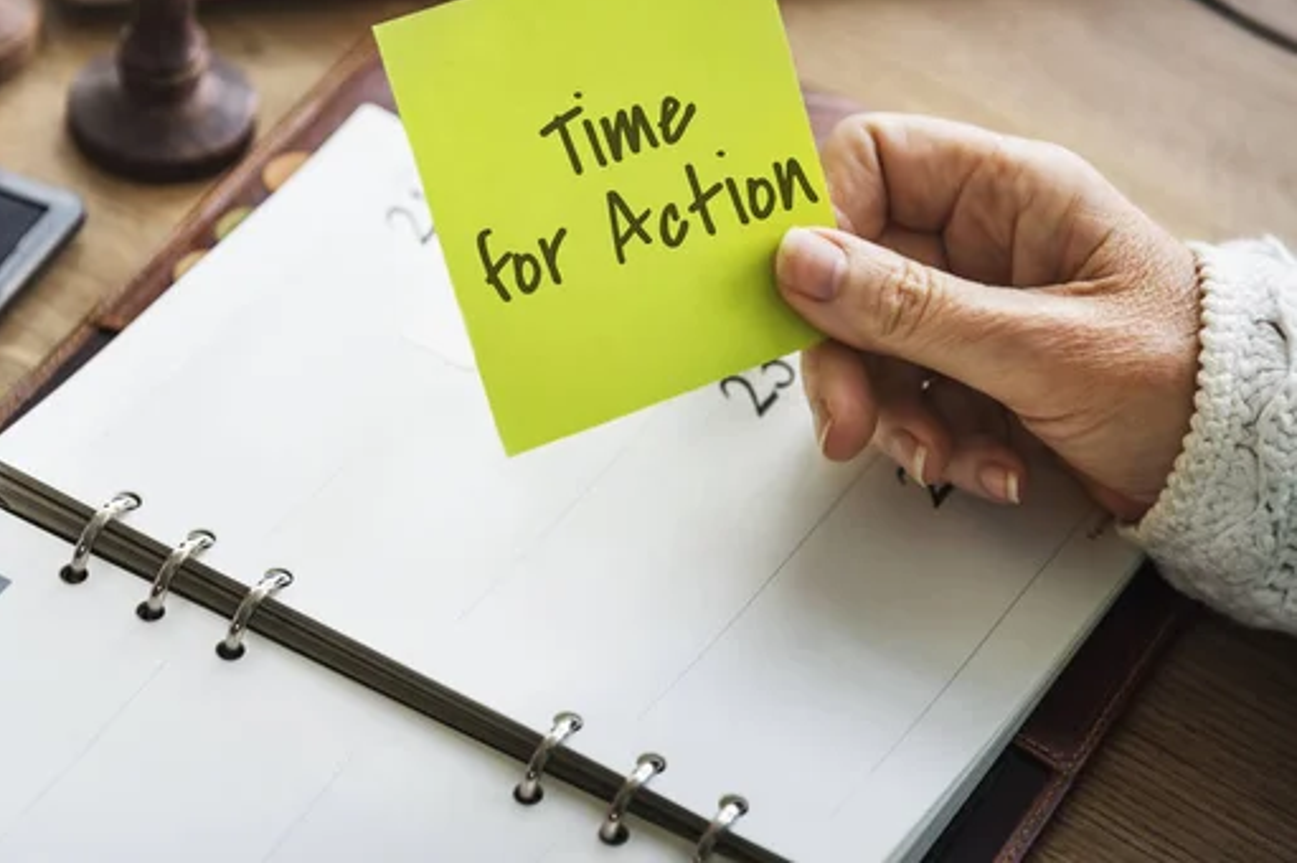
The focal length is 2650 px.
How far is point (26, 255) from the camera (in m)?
0.549
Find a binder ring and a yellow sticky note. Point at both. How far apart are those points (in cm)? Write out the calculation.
Binder ring: pixel (250, 607), depth ≈ 48.3 cm
Yellow sticky note: pixel (615, 176), depth ≈ 47.3 cm
Offset across the image ≈ 10.2 cm
Depth offset = 48.3 - 47.3 = 1.0 cm
Distance = √(offset across the image² + depth offset²) = √(10.2² + 1.0²) = 10.2 cm
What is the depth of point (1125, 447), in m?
0.500
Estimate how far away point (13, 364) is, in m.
0.539
